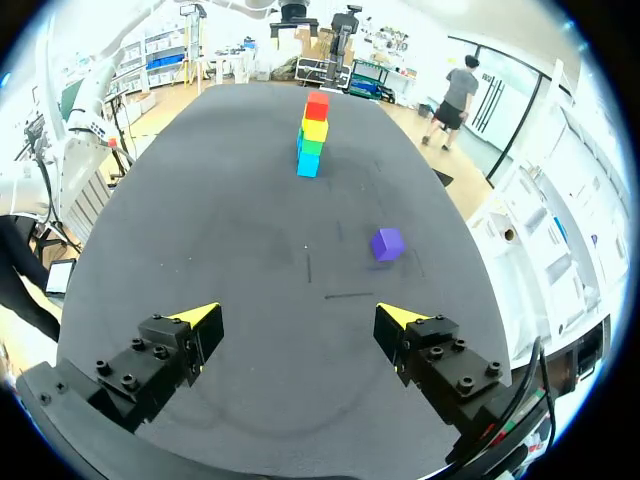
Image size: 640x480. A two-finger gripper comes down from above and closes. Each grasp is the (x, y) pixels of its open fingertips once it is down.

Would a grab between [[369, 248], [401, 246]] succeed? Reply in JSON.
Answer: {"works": true}

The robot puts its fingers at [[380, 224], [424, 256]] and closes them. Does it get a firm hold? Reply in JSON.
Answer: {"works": false, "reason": "slips"}

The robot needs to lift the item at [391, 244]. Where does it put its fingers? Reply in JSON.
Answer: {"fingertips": [[362, 251], [406, 243]]}

